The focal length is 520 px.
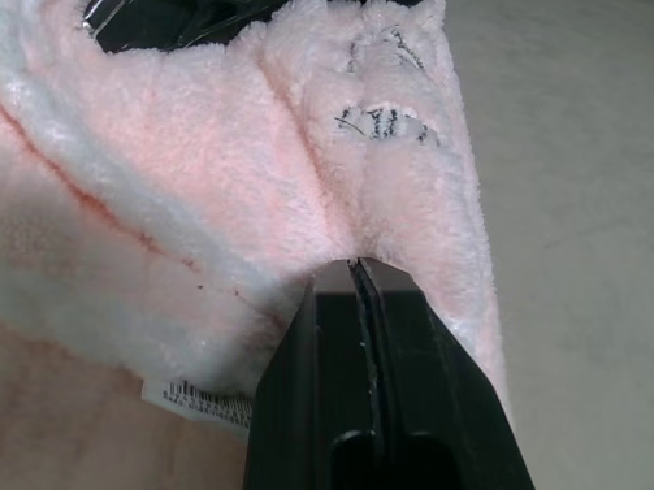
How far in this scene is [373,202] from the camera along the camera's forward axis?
0.10m

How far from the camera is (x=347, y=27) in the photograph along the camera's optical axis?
11.6cm

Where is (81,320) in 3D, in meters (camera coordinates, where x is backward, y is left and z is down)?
(-0.081, 0.040, 0.012)

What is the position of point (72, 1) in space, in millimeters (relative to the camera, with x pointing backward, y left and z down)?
(-95, 49, -47)

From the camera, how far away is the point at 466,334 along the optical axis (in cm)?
9.0

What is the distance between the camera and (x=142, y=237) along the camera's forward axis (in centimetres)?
8.5

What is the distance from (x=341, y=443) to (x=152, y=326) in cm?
3.9

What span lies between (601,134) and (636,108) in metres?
0.02

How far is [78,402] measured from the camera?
0.258 ft

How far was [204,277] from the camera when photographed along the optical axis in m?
0.09

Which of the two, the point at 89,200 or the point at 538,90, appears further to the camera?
the point at 538,90

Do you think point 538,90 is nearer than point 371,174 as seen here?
No

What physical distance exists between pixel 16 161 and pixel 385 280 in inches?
2.44

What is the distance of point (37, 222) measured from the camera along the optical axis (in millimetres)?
77

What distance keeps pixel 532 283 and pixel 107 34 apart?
10.3 cm

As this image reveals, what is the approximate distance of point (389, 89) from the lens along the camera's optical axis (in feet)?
0.35

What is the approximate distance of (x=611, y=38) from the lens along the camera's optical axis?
18.2 cm

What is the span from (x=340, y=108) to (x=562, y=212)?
0.06m

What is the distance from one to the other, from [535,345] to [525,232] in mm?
28

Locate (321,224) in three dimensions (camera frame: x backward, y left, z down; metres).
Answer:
(-0.099, 0.001, -0.004)
